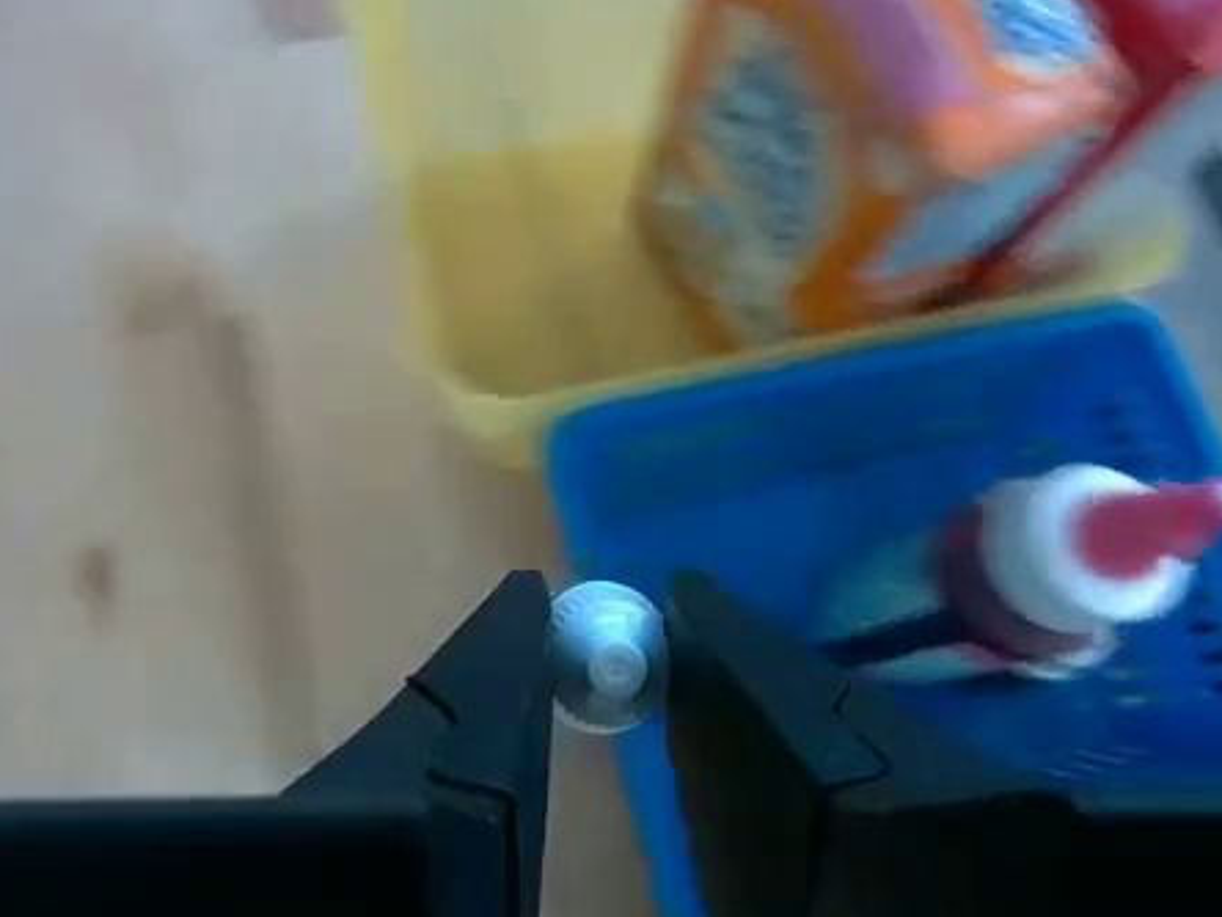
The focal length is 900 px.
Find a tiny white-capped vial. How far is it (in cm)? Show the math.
Pixel: (601, 654)
Endpoints: (608, 582), (608, 733)
Apparent size = 733 - 582 = 151 px
True size ≈ 1.6 cm
Depth = focal length * true size / apparent size = 900 * 1.6 / 151 = 9.5 cm
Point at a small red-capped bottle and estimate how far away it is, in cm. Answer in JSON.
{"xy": [1066, 549], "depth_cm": 14.9}
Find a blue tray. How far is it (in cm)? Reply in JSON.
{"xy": [1204, 698], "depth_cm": 20.9}
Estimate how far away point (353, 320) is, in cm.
26.1
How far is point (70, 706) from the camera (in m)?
0.221
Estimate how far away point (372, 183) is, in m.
0.277
